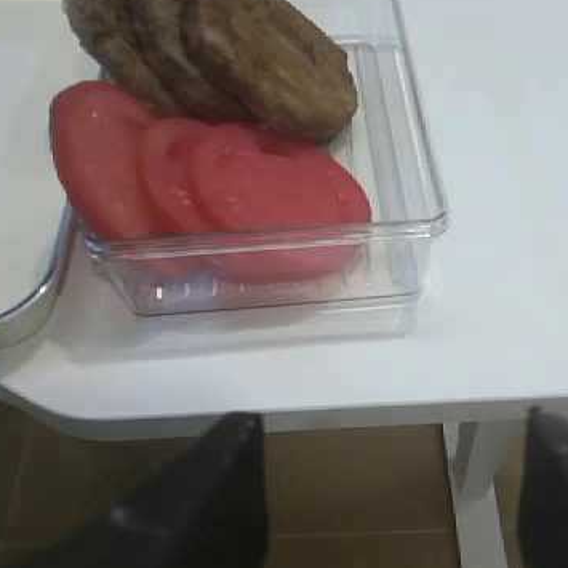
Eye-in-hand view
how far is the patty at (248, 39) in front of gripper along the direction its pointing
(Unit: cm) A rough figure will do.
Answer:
Approx. 27 cm.
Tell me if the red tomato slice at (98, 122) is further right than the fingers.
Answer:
no
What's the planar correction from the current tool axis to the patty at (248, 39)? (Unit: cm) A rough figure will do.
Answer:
To center the patty at (248, 39) on the tool axis, the gripper moves 6 cm to the left and 6 cm up.
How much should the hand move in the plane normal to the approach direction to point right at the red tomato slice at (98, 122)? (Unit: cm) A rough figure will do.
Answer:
The in-plane displacement from the gripper axis to the red tomato slice at (98, 122) amounts to 11 cm to the left and 3 cm up.
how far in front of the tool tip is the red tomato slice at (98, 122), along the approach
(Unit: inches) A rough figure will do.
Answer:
The red tomato slice at (98, 122) is 8 in ahead.
